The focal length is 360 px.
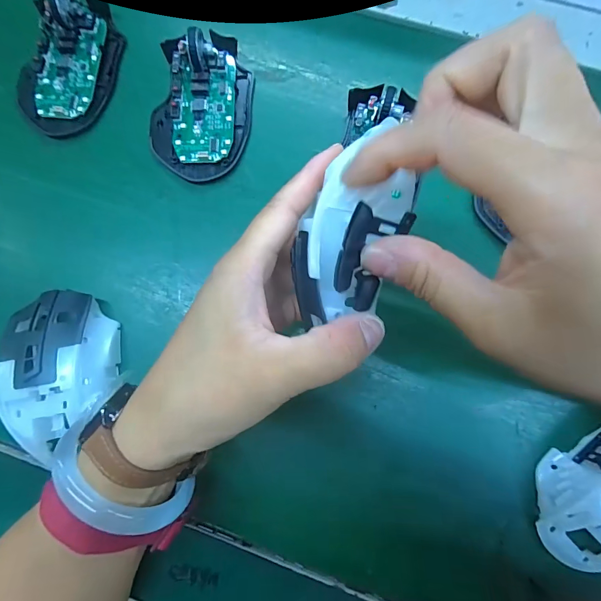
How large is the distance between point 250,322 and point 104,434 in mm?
77

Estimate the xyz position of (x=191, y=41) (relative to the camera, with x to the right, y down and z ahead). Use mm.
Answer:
(-78, -184, 259)

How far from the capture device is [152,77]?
28.8cm

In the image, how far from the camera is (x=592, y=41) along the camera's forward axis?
0.284 m

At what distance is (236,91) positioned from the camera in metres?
0.281

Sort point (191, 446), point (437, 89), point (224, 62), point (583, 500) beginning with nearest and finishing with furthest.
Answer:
point (437, 89), point (191, 446), point (583, 500), point (224, 62)

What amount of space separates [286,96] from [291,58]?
3.3 cm

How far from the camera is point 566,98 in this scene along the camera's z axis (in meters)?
0.105

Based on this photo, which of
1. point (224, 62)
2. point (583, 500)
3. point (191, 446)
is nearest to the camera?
point (191, 446)

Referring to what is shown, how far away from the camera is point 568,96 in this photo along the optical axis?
0.345ft

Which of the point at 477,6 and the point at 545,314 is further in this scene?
the point at 477,6

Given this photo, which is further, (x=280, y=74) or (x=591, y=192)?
(x=280, y=74)

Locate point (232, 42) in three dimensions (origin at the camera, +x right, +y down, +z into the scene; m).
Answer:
(-0.053, -0.202, 0.284)

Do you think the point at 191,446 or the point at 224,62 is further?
the point at 224,62

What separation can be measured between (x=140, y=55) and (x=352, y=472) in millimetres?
356

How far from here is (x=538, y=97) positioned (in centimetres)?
10.7

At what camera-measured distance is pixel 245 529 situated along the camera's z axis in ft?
0.790

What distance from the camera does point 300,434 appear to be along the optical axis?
0.260 meters

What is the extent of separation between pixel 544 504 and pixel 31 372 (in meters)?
0.324

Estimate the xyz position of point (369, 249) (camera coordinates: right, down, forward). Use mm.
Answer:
(26, -20, 140)

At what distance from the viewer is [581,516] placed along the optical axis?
21.0 centimetres

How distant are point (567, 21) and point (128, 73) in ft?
1.152

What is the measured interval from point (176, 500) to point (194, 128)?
247 mm
